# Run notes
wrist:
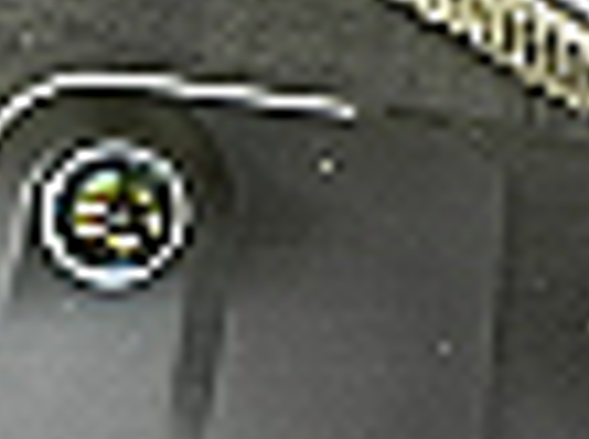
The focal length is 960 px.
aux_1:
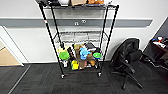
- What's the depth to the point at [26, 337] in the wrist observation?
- It's 37.3 centimeters away.
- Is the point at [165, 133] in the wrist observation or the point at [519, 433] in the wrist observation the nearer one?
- The closer one is the point at [165, 133] in the wrist observation.
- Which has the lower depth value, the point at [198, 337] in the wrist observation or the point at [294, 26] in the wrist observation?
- Closer: the point at [198, 337] in the wrist observation
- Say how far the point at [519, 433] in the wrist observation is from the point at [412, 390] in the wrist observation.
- I'd say 8.1 centimeters.
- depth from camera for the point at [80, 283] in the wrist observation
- Depth: 37.9 centimeters.
